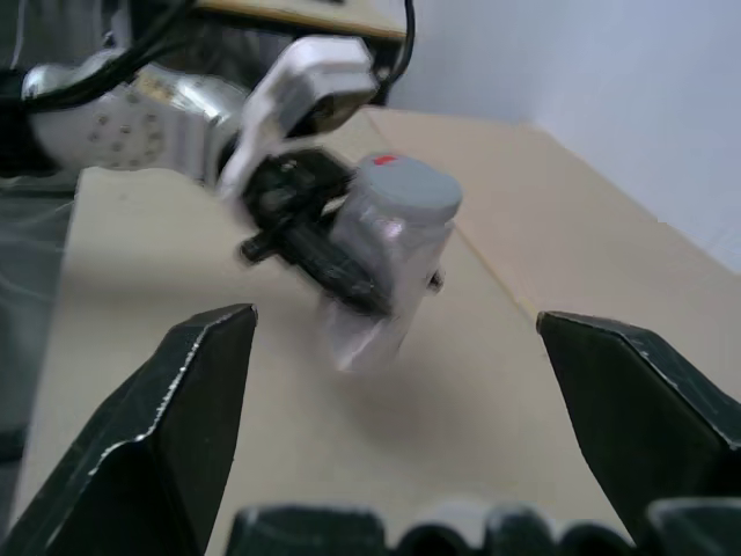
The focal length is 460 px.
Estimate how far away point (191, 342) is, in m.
0.072
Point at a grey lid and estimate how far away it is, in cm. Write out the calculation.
Position in the image: (410, 190)
Opposite edges: (359, 167), (456, 209)
Size in pixels = √((456 − 359)² + (209 − 167)²) = 106 px
Physical size ≈ 5.1 cm
Distance = focal length × physical size / size in pixels = 460 × 5.1 / 106 = 22.1 cm
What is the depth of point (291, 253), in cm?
24.7
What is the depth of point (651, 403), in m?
0.068
